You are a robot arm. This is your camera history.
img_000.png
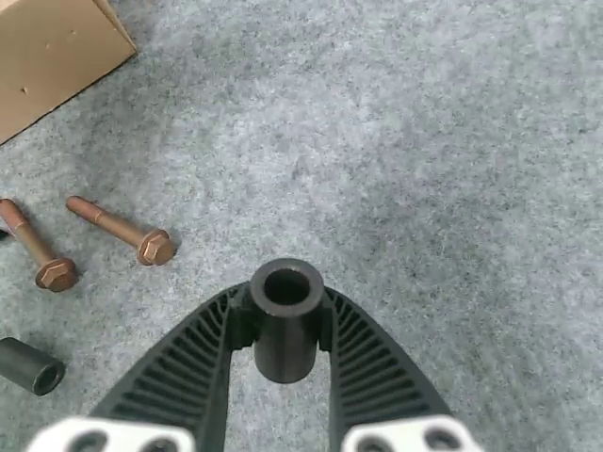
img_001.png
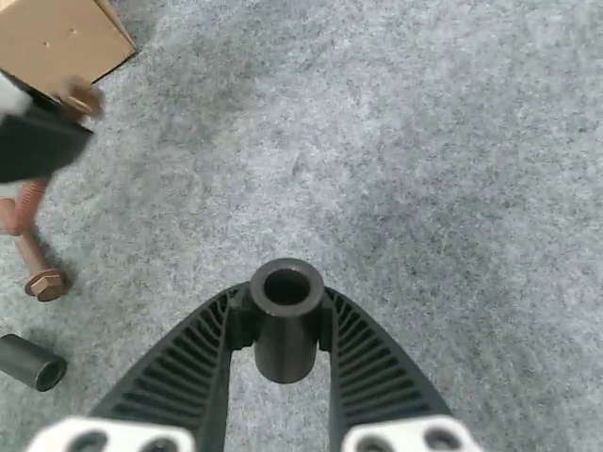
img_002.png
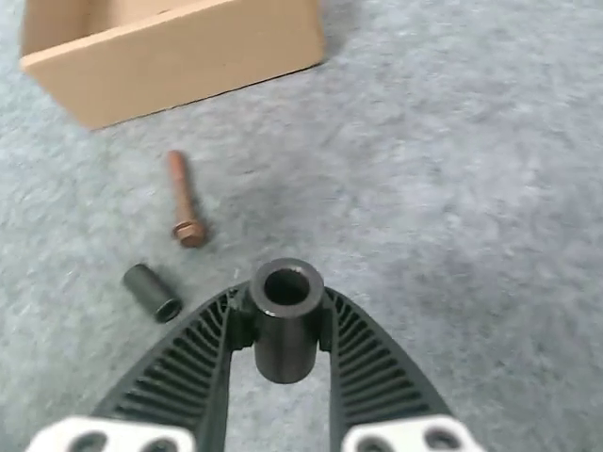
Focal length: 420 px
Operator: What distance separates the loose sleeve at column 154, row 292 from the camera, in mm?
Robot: 234
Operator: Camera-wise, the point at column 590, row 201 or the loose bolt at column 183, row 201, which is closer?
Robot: point at column 590, row 201
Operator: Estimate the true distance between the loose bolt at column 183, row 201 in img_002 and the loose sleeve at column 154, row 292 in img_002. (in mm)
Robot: 61
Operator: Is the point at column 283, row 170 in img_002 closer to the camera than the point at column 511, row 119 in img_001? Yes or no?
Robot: no
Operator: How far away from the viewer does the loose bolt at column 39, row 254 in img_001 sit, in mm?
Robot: 238
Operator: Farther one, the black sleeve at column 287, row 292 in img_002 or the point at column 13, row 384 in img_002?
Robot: point at column 13, row 384 in img_002
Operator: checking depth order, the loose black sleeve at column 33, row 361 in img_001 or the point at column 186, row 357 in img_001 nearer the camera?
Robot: point at column 186, row 357 in img_001
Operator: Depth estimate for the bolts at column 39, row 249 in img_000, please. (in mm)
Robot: 237
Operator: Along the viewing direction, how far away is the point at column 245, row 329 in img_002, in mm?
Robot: 111
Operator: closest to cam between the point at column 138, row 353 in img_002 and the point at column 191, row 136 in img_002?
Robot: point at column 138, row 353 in img_002
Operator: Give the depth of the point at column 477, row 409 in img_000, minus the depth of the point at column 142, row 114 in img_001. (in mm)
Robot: -75
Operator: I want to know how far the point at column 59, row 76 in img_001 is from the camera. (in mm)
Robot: 261
